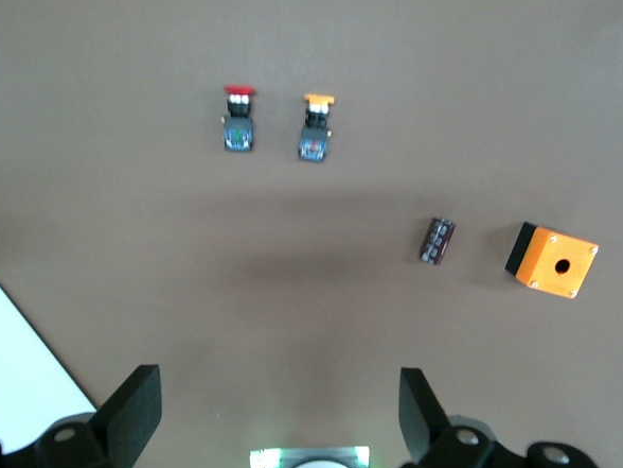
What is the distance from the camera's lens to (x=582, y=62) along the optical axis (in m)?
0.526

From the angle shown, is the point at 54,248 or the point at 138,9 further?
the point at 54,248

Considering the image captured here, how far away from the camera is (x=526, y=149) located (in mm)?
555

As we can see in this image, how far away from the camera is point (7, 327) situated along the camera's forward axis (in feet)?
1.879

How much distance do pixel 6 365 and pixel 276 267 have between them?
0.392 meters

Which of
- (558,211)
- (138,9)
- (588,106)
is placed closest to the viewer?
(138,9)

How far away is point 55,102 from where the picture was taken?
51.6cm

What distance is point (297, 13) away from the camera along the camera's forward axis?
0.497m

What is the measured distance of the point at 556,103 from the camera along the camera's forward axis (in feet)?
1.770

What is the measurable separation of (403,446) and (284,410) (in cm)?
21.2

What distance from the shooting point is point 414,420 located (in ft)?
0.420

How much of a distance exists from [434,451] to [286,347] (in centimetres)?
54.4

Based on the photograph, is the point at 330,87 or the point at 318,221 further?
the point at 318,221

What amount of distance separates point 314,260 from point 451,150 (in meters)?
0.243

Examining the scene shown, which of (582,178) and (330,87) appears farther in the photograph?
(582,178)

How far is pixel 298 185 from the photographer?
558mm

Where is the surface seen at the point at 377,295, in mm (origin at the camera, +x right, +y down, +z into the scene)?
(98, 91, 609)

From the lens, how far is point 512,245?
1.951 ft

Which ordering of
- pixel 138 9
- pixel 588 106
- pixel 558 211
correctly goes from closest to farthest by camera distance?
pixel 138 9
pixel 588 106
pixel 558 211

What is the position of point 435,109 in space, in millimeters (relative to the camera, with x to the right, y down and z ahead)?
(164, -163, 536)

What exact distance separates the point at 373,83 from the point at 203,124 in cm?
22.6

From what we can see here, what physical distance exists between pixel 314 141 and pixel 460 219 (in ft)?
0.779

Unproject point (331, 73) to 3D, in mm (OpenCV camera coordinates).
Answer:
(25, -204, 518)
